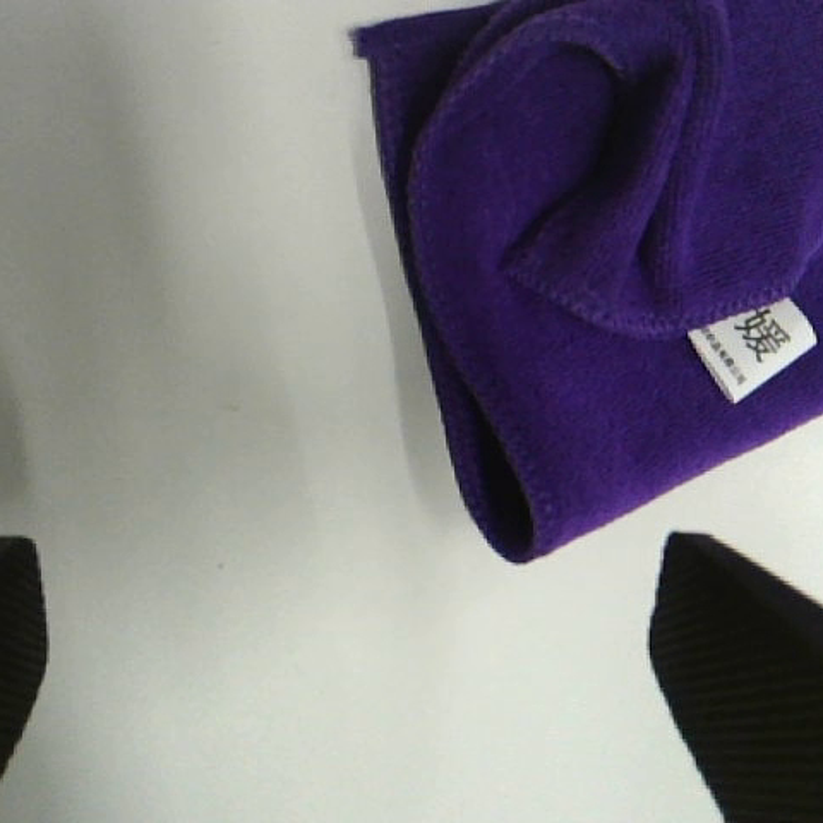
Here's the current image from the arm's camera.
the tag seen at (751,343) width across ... 2.0 cm
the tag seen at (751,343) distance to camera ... 22.1 cm
